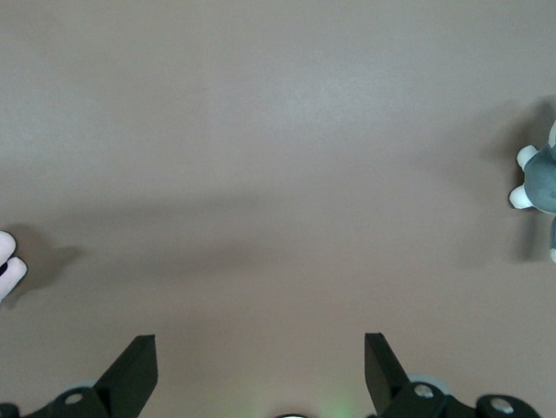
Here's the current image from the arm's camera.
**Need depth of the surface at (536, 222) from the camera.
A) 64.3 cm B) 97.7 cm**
A

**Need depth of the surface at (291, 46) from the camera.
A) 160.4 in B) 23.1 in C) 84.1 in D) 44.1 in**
B

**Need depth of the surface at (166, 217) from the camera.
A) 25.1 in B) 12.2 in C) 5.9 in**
A

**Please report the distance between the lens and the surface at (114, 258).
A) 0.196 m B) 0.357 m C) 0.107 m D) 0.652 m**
D

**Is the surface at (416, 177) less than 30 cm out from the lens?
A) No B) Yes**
A

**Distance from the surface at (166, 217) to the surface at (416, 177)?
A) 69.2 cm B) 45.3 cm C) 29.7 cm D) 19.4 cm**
B

